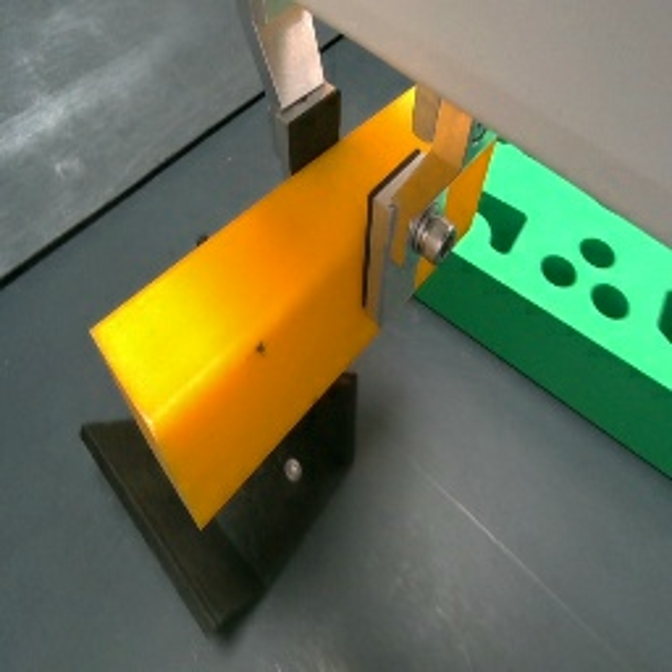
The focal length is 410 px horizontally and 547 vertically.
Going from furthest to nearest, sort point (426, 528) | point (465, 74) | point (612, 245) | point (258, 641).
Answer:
1. point (612, 245)
2. point (426, 528)
3. point (258, 641)
4. point (465, 74)

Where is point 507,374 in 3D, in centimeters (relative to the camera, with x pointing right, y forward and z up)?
(12.5, 28.5, -2.0)

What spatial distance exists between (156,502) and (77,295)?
180 millimetres

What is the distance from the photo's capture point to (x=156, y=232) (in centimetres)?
36.1

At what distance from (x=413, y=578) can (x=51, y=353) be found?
0.924 ft

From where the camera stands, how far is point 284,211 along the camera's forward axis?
137 millimetres

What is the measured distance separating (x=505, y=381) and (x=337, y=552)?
0.474 feet

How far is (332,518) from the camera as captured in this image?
0.797 ft

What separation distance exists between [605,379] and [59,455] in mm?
345

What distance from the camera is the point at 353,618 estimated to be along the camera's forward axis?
0.717 ft

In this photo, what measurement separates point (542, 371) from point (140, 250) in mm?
323

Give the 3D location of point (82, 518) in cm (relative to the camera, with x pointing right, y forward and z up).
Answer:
(-14.9, 24.7, -8.3)

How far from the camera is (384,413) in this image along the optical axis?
10.78 inches

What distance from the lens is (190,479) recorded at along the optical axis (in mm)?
122

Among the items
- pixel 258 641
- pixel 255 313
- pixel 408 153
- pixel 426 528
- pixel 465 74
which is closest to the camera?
pixel 465 74

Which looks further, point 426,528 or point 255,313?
point 426,528

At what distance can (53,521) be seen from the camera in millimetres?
247

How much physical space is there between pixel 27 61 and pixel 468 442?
0.423 metres

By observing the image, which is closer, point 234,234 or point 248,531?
point 234,234

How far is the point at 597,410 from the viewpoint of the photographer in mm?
257

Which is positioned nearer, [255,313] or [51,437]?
[255,313]

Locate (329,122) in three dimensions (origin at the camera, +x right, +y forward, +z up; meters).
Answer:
(0.000, 0.153, 0.060)

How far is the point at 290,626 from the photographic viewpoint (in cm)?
21.8
